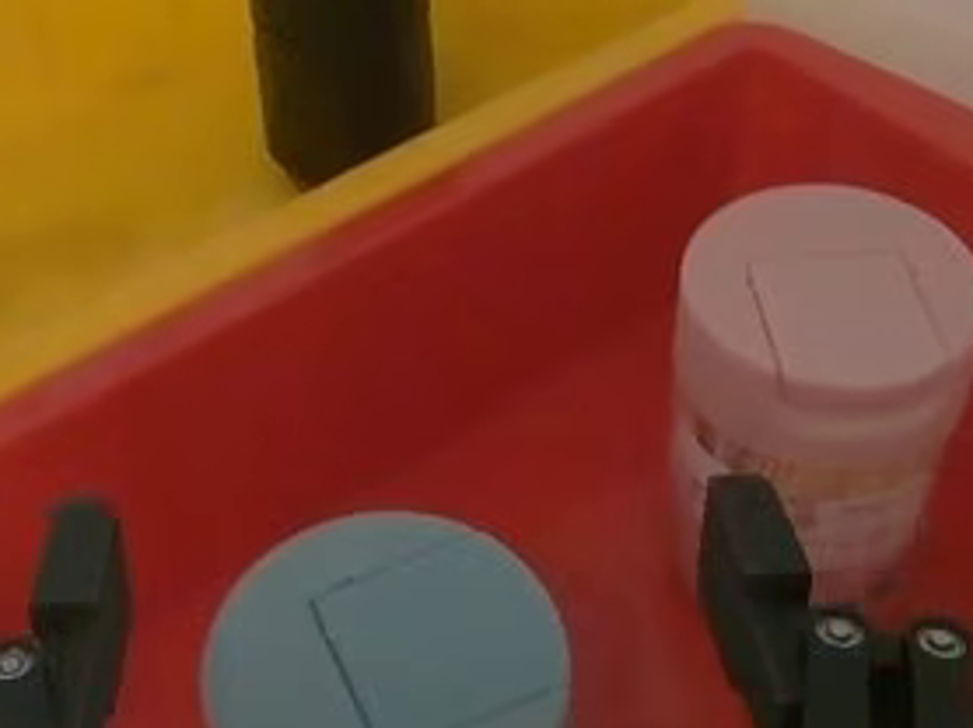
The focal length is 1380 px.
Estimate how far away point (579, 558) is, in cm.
28.5
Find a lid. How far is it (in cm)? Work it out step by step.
Position in the image: (386, 659)
Edges: (206, 681), (565, 649)
Size in the image = √((565 − 206)² + (681 − 649)²) = 360 px
True size ≈ 4.8 cm
Distance from the camera = focal length × true size / size in the image = 1380 × 4.8 / 360 = 18.4 cm
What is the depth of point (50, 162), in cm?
40.4
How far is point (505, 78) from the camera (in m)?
0.39
